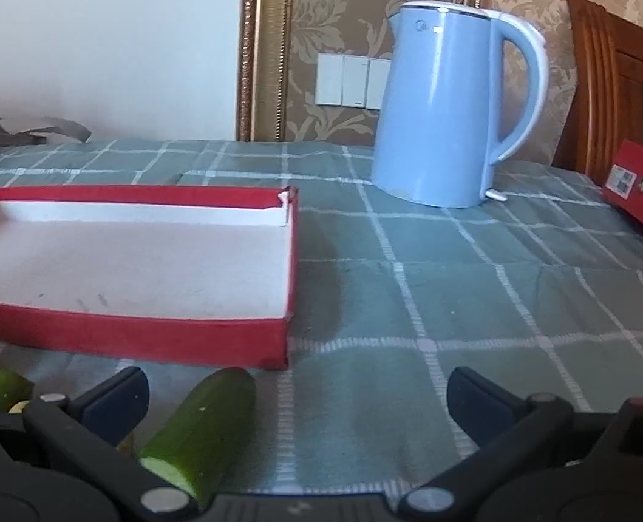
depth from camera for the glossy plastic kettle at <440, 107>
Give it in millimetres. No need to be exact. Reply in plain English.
I'd estimate 468 millimetres.
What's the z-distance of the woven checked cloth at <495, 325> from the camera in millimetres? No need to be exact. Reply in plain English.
The woven checked cloth at <495, 325> sits about 300 millimetres away.
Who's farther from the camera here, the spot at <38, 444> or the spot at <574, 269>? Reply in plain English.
The spot at <574, 269> is further.
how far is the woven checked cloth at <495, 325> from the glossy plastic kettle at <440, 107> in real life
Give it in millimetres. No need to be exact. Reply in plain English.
Close to 272 millimetres.
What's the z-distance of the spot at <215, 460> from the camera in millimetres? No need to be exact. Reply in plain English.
Roughly 163 millimetres.
